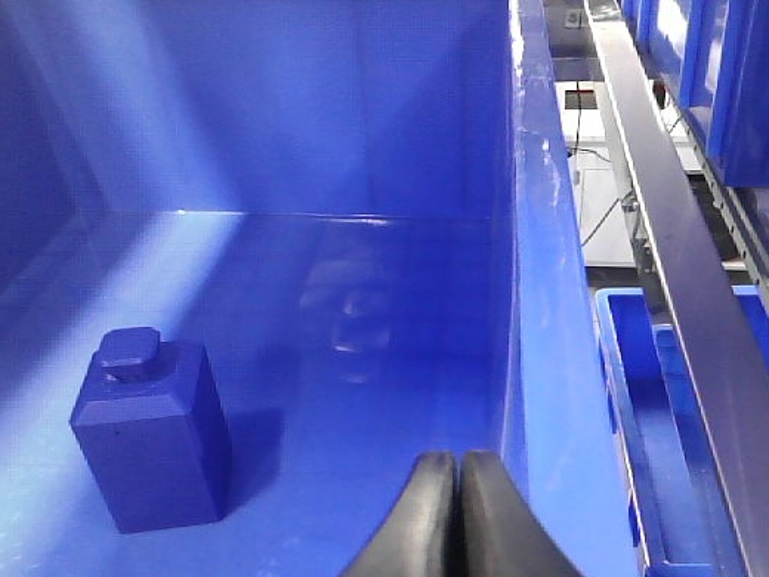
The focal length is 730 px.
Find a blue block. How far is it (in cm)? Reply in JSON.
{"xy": [150, 426], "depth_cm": 28.6}
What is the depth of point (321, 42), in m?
0.467
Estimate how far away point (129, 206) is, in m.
0.547
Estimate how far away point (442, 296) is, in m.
0.461
